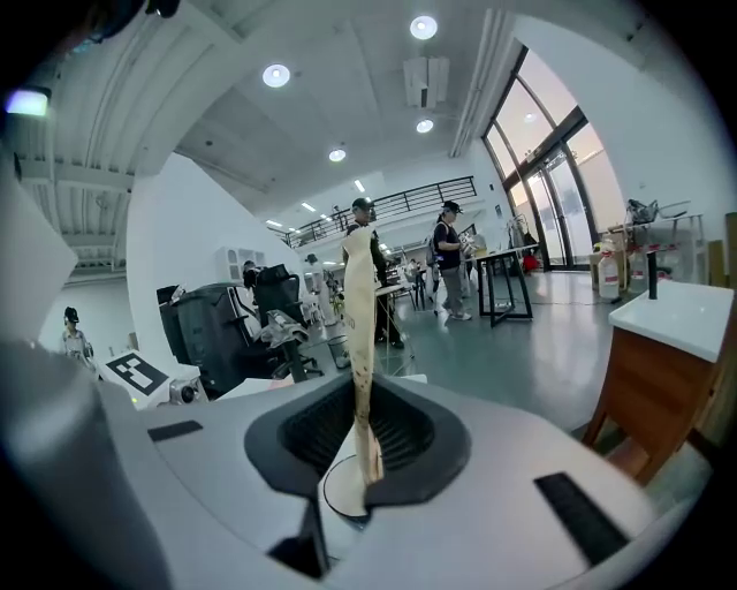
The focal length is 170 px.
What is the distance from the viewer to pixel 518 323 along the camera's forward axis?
145.6 cm

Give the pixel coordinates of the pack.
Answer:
[361,334]

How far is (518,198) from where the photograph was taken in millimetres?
3447

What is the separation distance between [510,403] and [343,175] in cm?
773.9

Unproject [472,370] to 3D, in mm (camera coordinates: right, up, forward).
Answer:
(765, -572, 1082)

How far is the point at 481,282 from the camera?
6.235 feet

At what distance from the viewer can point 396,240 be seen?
234.75 inches

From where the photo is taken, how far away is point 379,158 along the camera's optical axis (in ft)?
18.628

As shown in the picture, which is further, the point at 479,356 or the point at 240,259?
the point at 240,259

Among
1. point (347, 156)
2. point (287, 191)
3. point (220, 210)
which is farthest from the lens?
point (287, 191)

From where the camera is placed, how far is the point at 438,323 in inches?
87.12

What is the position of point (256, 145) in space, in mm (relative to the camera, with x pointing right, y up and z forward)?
(-3518, 4639, 4020)

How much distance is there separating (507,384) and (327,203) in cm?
779.2

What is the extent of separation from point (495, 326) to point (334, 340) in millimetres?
1708

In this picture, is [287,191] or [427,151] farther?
[287,191]

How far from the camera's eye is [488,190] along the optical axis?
4370mm

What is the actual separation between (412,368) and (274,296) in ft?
4.828

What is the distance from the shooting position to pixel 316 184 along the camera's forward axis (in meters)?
6.285
